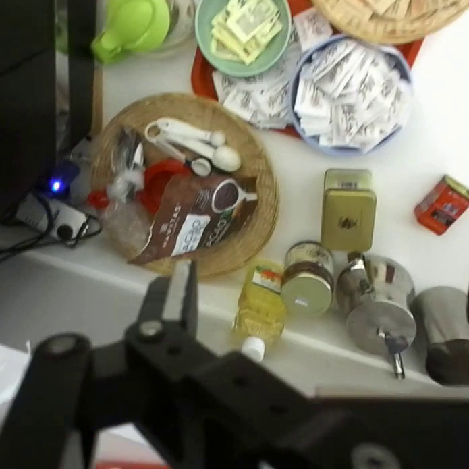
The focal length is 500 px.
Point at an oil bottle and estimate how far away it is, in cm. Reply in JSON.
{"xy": [260, 308], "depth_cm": 73.6}
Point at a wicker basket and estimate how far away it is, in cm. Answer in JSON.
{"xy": [183, 104], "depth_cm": 69.3}
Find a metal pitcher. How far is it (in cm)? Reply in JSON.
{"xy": [449, 334], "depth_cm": 69.8}
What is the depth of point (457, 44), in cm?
64.2
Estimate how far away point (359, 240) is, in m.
0.677
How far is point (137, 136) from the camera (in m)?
0.714
